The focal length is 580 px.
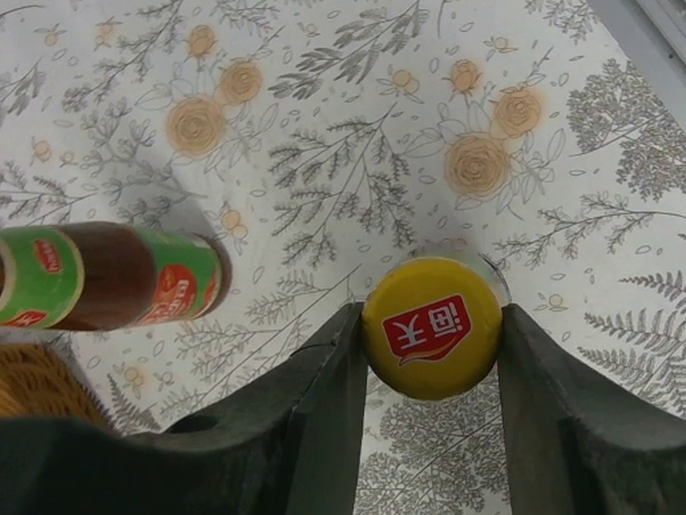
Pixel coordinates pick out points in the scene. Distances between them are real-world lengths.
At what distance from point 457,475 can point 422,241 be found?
0.140 metres

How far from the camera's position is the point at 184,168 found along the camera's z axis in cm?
38.6

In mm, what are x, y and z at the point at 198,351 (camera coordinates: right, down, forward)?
(-88, 59, 380)

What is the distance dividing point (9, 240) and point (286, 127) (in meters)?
0.180

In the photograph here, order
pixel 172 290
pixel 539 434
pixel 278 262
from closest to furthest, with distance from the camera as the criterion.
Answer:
pixel 539 434, pixel 172 290, pixel 278 262

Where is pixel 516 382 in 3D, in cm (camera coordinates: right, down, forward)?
(3.2, 2.3, 10.3)

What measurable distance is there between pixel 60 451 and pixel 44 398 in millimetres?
370

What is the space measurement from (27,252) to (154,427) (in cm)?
18.7

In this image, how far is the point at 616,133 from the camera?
317mm

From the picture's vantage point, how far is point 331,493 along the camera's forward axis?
0.094m

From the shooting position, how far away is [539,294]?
0.326 m

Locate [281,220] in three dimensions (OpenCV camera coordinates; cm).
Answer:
(-3.7, -2.3, 36.9)

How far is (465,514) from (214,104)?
0.296 meters

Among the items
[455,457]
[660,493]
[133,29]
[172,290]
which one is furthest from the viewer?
[133,29]

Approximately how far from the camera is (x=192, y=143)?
0.386 meters

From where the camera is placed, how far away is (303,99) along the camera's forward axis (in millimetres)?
367

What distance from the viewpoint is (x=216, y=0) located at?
0.385 meters

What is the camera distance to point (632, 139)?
314 mm

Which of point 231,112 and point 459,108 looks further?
point 231,112

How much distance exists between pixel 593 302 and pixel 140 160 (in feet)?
0.980

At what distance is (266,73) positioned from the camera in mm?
374

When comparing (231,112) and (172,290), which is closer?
(172,290)

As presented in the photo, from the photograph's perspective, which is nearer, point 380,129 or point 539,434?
point 539,434
